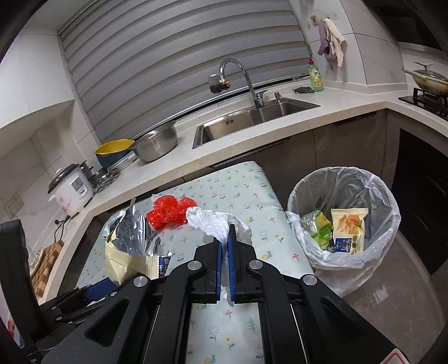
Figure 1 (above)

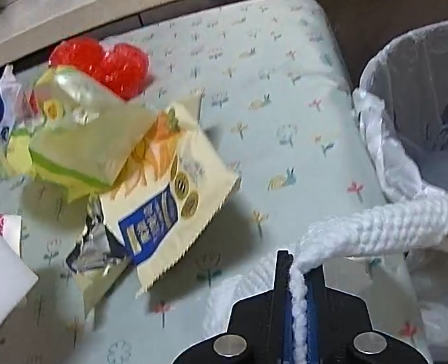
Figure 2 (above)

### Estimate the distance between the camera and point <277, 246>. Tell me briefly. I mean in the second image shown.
About 23.4 centimetres.

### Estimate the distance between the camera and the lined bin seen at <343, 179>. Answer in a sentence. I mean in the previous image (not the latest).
It's 36.3 centimetres away.

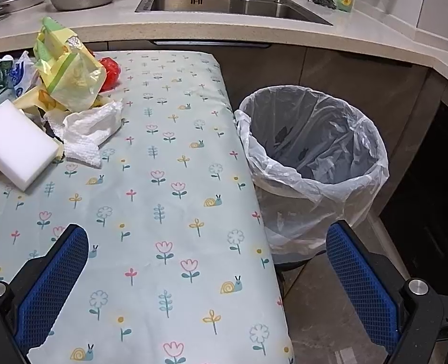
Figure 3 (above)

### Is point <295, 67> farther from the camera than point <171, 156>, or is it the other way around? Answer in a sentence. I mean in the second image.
The farther one is point <295, 67>.

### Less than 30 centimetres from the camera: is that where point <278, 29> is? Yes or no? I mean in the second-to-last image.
no

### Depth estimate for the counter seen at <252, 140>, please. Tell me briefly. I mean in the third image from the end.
Roughly 54.5 centimetres from the viewpoint.

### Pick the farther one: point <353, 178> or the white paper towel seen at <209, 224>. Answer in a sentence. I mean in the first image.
Point <353, 178> is the more distant one.

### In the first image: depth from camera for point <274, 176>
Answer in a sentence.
The camera is 63.9 centimetres from point <274, 176>.

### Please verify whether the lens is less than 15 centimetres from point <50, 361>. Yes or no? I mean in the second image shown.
no

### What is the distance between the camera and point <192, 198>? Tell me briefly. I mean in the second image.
About 22.8 centimetres from the camera.

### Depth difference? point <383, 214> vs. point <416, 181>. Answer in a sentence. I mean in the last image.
My estimate is 21.5 centimetres.

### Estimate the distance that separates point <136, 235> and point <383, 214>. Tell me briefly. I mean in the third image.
Best guess: 118.1 centimetres.

